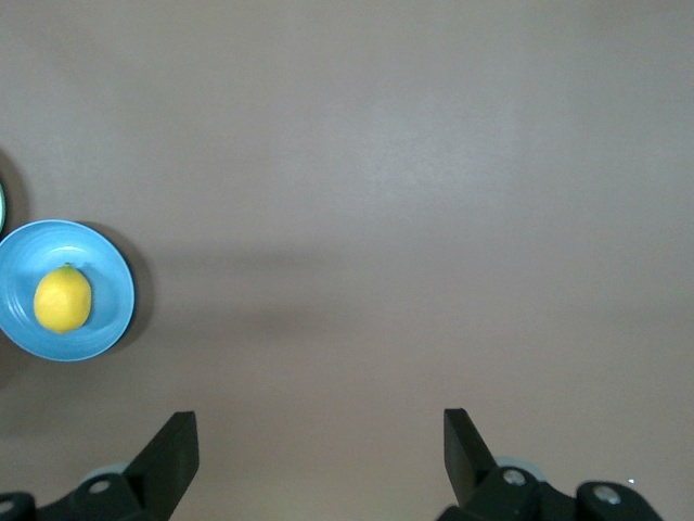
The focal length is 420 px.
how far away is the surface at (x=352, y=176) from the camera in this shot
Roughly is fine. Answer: The surface at (x=352, y=176) sits about 58 cm away.
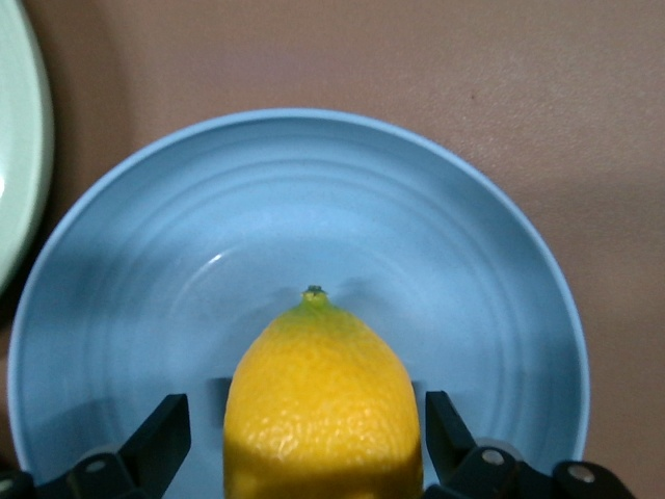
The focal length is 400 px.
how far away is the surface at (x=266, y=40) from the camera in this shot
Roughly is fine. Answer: The surface at (x=266, y=40) sits about 15 cm away.
